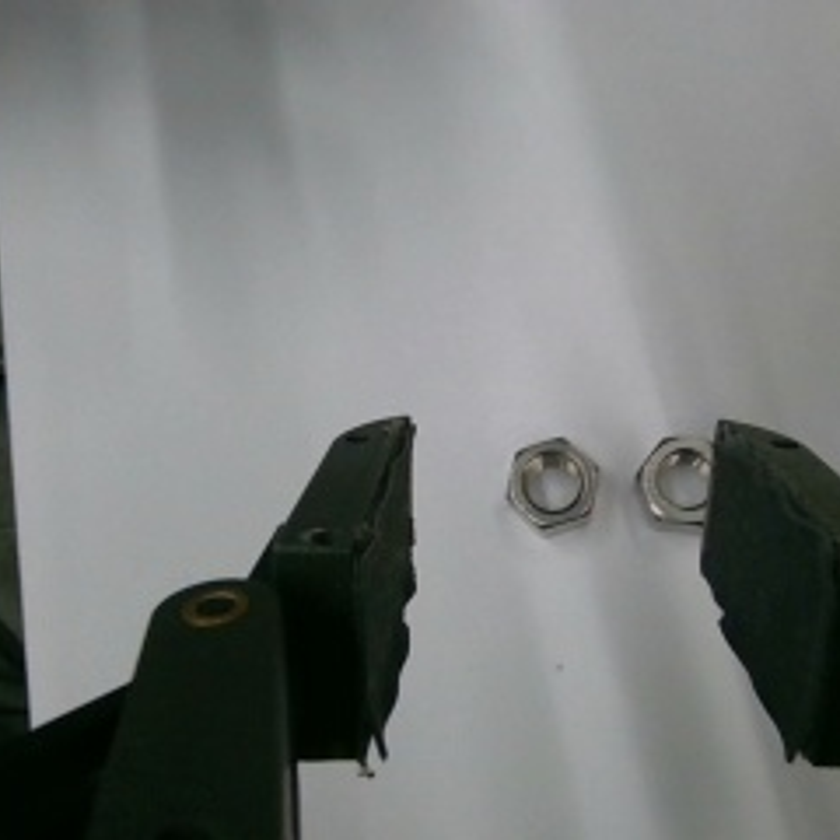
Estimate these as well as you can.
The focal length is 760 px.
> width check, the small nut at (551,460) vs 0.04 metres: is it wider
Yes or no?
no
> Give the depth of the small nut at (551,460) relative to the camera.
19.2 centimetres
